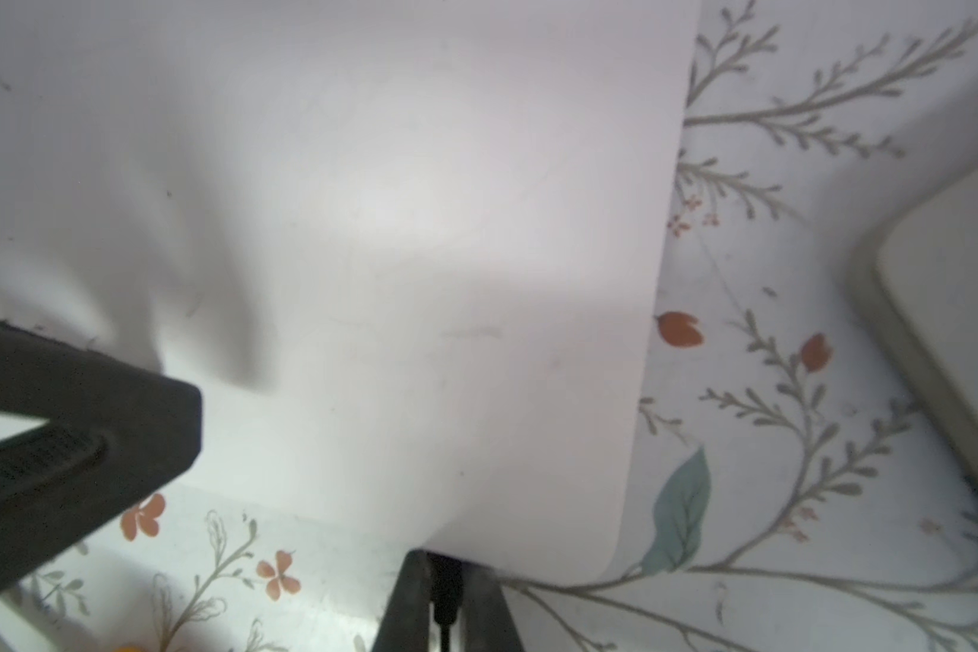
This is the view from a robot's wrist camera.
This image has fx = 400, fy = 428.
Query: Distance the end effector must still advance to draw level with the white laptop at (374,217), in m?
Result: 0.024 m
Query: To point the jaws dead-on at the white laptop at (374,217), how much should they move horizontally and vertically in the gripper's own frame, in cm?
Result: 1.6 cm to the left / 7.3 cm up
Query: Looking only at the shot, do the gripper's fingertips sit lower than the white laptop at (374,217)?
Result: yes
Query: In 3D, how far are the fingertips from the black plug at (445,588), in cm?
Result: 0.5 cm
